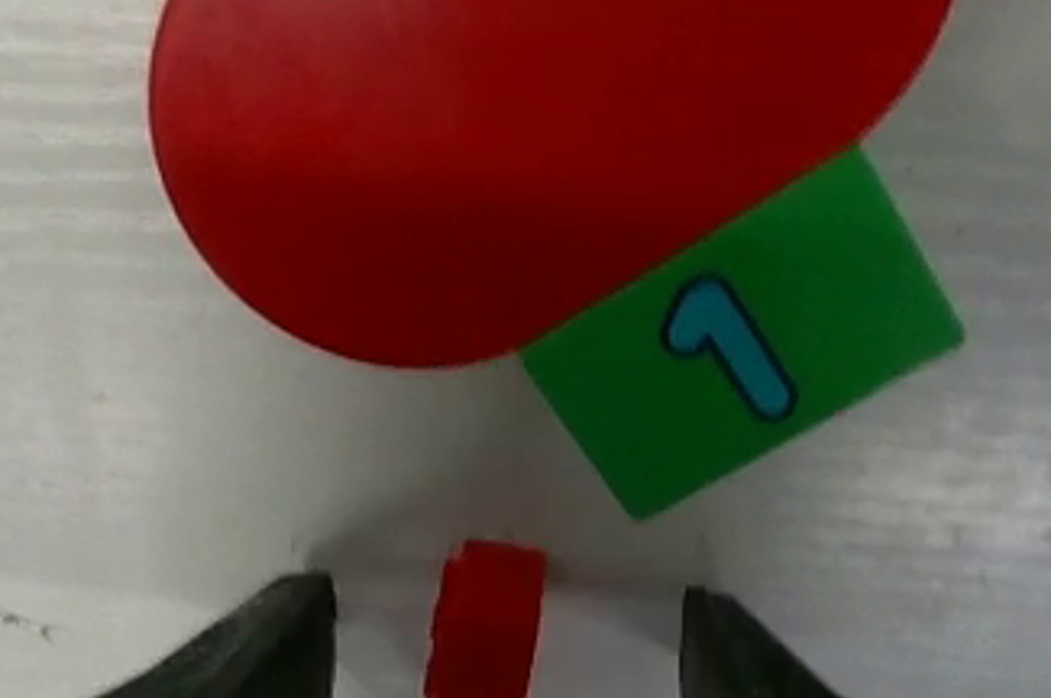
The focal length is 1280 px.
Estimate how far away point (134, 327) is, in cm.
13.8
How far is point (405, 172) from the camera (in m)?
0.098
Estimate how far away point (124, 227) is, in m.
0.133
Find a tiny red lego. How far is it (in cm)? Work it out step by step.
Location: (486, 657)
Opposite edges: (429, 657), (531, 672)
Apparent size = √((531 − 429)² + (672 − 657)²) = 103 px
True size ≈ 1.2 cm
Distance = focal length × true size / apparent size = 1280 × 1.2 / 103 = 14.9 cm
